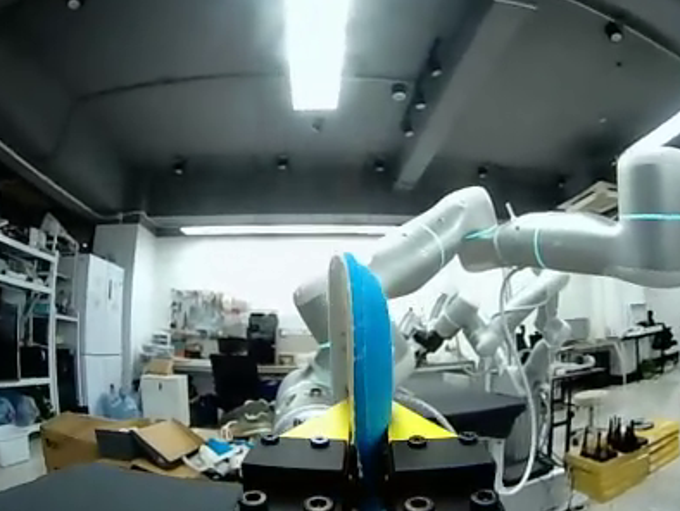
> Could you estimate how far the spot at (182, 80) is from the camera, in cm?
304.9 centimetres
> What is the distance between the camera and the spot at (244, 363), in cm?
330.8 centimetres
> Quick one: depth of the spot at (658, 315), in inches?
186.2 inches
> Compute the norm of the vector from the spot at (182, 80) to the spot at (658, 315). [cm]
804.7 centimetres
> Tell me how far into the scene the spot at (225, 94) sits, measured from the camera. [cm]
334.2 centimetres
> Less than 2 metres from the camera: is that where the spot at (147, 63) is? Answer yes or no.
no
